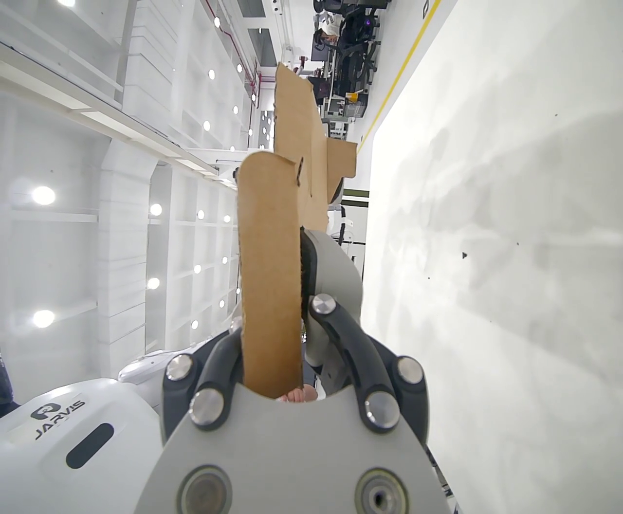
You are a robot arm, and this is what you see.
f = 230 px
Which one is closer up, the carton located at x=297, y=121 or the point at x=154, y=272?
The carton located at x=297, y=121
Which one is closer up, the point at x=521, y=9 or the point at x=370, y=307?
The point at x=521, y=9
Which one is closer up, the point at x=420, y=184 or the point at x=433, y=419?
The point at x=433, y=419
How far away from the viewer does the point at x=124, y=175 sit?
373.2cm
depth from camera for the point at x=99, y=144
353.4cm
